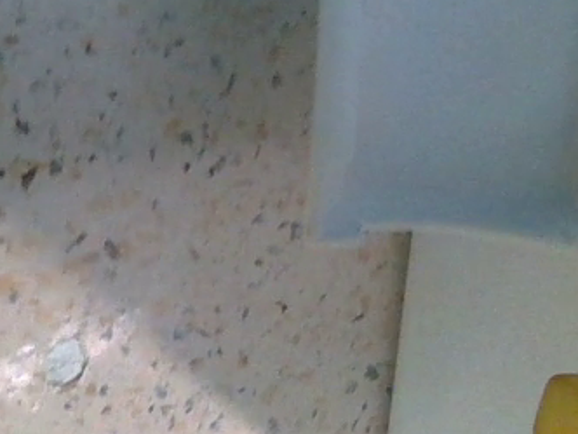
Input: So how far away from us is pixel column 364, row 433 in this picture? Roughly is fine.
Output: About 0.16 m
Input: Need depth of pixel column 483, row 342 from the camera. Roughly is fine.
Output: About 0.14 m
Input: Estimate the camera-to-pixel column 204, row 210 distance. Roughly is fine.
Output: About 0.11 m
